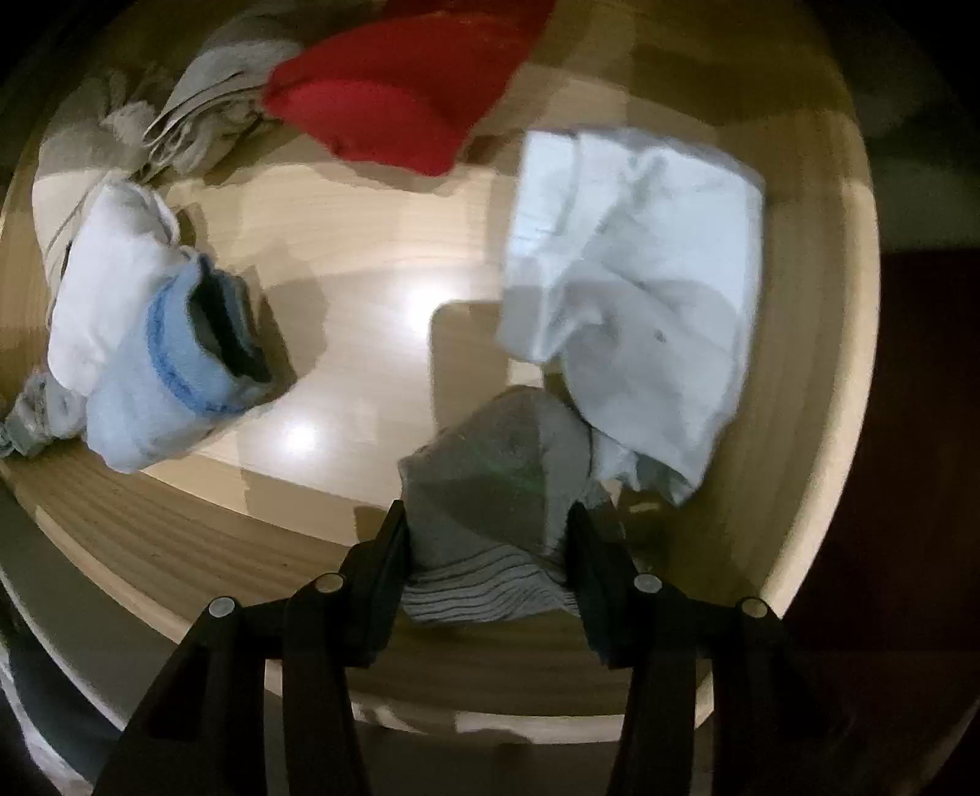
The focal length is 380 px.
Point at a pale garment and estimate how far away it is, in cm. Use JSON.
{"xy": [637, 294], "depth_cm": 8.6}
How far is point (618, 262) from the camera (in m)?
0.086
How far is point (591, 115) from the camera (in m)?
0.116
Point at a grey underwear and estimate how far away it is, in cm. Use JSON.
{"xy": [497, 484], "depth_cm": 10.0}
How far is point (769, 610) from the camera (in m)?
0.060
